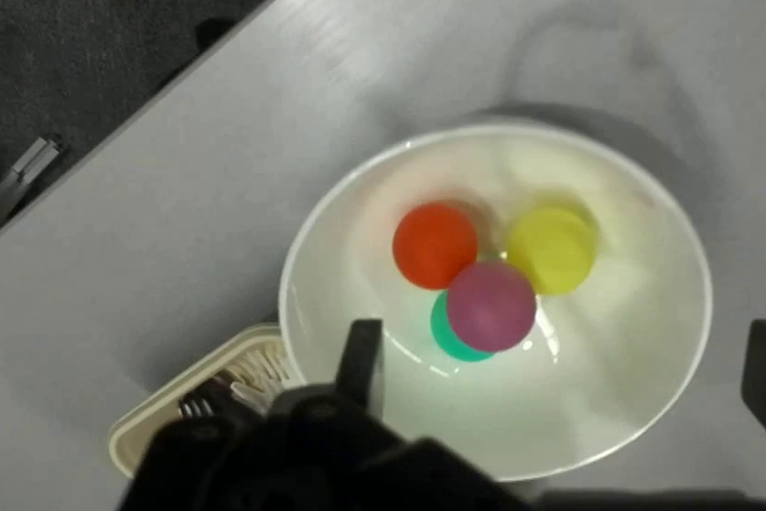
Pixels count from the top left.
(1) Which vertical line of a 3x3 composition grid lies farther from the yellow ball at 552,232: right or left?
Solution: left
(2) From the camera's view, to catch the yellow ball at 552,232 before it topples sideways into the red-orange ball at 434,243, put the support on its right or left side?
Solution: left
